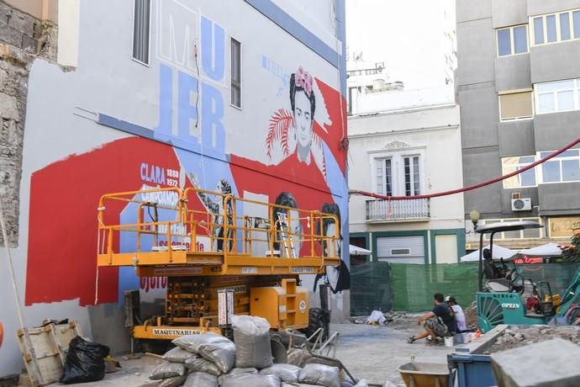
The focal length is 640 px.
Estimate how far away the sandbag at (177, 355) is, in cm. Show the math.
Endpoints: (164, 353), (197, 356)
Physical span ≈ 40.9 cm
Span in the image = √((197 − 164)² + (356 − 353)²) = 33 px
Distance from the camera = focal length × physical span ÷ span in the image = 640 × 40.9 ÷ 33 = 793.2 cm
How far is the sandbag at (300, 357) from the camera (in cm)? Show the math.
Endpoints: (287, 355), (310, 355)
Physical span ≈ 29.5 cm
Span in the image = 310 − 287 = 23 px
Distance from the camera = focal length × physical span ÷ span in the image = 640 × 29.5 ÷ 23 = 820.9 cm
